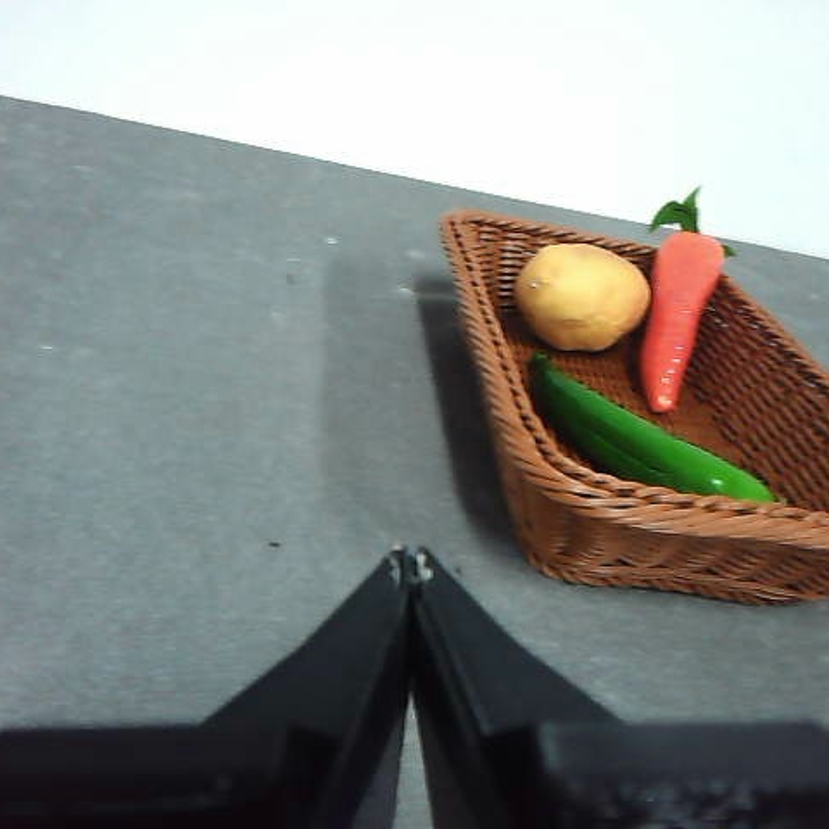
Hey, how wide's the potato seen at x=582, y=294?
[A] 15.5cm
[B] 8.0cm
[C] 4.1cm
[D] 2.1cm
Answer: [B]
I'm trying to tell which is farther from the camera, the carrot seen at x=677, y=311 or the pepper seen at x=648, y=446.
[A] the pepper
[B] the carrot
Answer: [B]
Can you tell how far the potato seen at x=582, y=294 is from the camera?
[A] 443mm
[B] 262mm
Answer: [A]
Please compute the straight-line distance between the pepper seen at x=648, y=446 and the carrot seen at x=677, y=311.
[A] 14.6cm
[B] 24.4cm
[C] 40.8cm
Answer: [A]
